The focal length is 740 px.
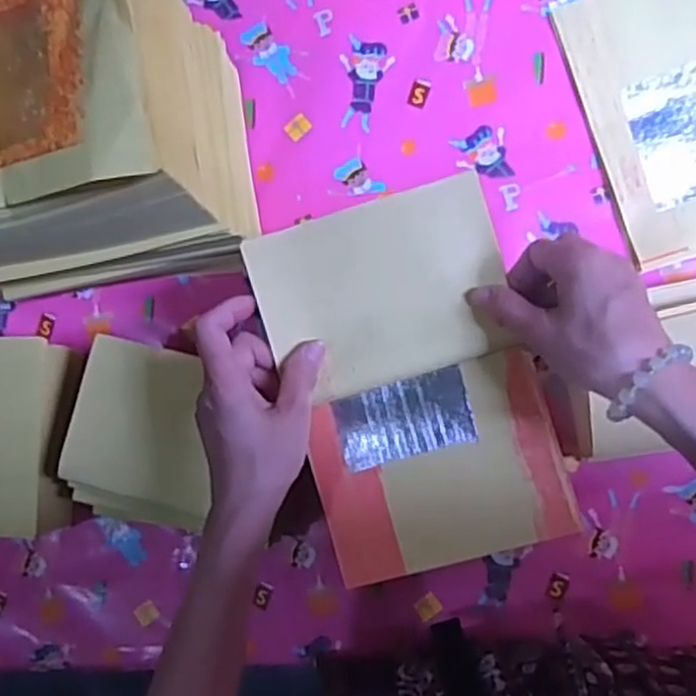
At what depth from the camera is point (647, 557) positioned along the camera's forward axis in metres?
0.59

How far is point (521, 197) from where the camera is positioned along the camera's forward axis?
2.047ft

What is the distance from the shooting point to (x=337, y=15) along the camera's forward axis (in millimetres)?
647

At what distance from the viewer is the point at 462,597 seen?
2.013 feet

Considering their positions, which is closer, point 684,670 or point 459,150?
point 684,670

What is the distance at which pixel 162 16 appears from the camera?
0.48 metres

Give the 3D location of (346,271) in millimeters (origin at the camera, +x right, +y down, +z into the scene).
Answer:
(-1, -50, 482)

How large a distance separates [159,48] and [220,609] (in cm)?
34.0

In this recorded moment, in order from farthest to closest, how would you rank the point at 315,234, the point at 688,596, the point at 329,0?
1. the point at 329,0
2. the point at 688,596
3. the point at 315,234

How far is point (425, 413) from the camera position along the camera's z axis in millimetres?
479

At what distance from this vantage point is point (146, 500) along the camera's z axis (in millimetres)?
559

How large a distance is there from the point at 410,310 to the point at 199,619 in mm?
227

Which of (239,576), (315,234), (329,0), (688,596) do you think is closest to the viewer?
(239,576)

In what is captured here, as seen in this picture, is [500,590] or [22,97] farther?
[500,590]

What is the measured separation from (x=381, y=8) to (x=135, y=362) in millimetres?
368

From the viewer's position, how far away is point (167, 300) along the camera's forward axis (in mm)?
652

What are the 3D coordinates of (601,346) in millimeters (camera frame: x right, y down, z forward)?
(133, -1, 390)

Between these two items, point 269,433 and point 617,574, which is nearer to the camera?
point 269,433

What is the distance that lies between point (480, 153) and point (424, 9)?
133 mm

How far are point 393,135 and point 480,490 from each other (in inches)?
12.73

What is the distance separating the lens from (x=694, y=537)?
58.4cm

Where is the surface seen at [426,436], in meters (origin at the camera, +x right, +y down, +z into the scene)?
(0.051, 0.058, 0.477)

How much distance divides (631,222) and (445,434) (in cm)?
26.5
